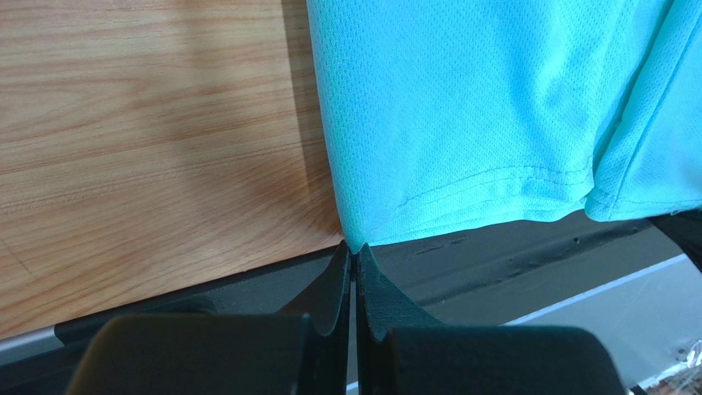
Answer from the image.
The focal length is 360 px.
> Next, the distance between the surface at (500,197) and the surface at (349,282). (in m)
0.10m
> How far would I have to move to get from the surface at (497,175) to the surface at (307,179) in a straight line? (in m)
0.08m
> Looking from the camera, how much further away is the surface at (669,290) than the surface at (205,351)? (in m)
0.32m
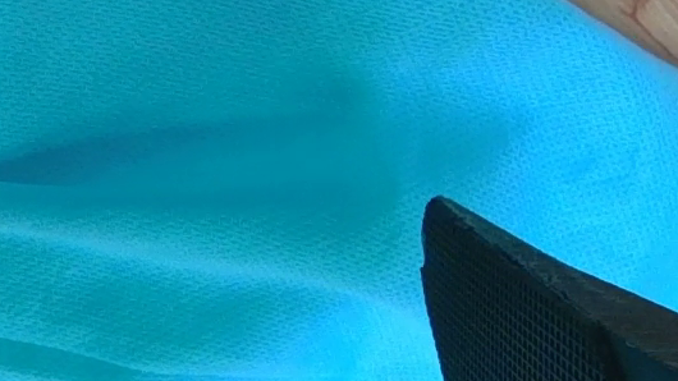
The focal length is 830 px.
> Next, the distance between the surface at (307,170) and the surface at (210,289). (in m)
0.03m
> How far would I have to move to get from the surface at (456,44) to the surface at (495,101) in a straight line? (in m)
0.02m
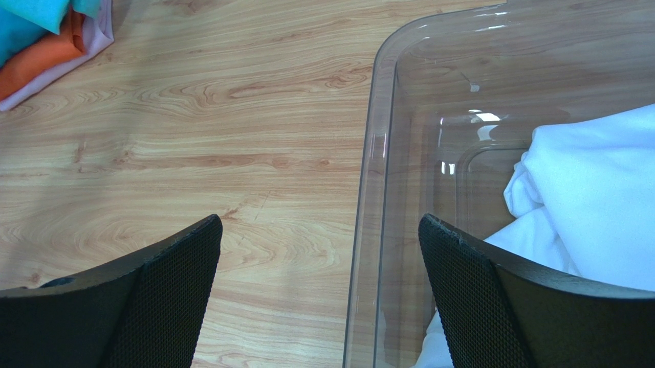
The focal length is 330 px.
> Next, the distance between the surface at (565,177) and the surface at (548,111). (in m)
0.09m
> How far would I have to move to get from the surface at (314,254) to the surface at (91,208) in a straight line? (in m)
0.30m
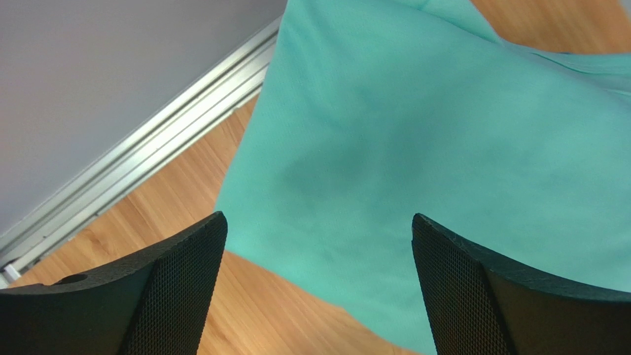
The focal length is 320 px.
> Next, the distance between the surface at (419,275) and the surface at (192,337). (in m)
0.09m
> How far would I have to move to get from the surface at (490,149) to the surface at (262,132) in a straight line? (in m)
0.15m
